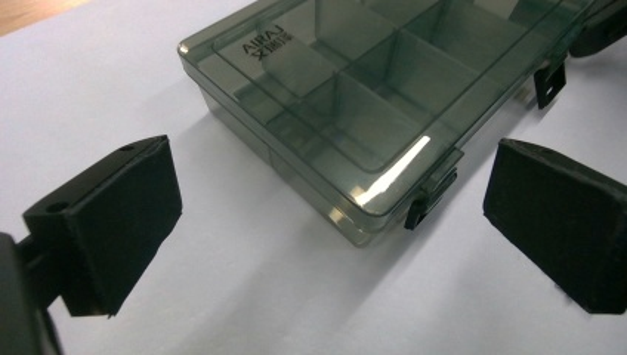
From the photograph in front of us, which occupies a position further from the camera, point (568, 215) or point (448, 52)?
point (448, 52)

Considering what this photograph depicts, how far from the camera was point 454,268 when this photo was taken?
0.490 feet

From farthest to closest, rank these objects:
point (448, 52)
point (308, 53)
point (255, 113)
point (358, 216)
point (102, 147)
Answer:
point (448, 52)
point (102, 147)
point (308, 53)
point (255, 113)
point (358, 216)

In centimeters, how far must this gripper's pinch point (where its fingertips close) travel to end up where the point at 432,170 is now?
4.7

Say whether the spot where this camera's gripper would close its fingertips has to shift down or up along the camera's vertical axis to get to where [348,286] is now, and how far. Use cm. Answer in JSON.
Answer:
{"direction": "down", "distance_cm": 5.4}

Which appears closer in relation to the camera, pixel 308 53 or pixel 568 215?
pixel 568 215

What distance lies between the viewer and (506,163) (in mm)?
85

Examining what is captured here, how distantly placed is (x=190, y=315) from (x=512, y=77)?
18.2 cm

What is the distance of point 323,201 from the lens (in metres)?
0.150

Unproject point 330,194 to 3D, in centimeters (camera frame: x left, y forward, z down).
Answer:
(-0.7, 12.6, 0.7)

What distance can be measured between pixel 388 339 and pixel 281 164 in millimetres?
92

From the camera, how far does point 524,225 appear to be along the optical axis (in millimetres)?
80

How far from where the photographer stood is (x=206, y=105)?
0.202 metres

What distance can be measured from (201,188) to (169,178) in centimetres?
8.9

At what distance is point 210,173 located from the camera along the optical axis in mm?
176

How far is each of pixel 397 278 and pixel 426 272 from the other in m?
0.014

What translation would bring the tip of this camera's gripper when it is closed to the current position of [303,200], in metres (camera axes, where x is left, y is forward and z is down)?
(0.010, 0.060, 0.017)

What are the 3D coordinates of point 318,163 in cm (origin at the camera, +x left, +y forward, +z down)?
(-0.2, 12.7, -0.6)

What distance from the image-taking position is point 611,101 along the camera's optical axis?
20.4cm

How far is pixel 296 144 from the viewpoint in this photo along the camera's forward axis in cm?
13.3

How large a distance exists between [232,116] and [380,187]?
0.081 metres

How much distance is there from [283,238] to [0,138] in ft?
0.591

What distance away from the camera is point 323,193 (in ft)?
0.427

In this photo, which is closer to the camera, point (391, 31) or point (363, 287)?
point (363, 287)

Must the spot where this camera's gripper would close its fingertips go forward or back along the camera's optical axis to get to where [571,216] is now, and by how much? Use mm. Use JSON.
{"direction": "back", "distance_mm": 40}

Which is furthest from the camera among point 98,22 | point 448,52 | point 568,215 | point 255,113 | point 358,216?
point 98,22

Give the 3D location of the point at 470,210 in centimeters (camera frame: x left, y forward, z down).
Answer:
(-8.1, 16.5, 1.7)
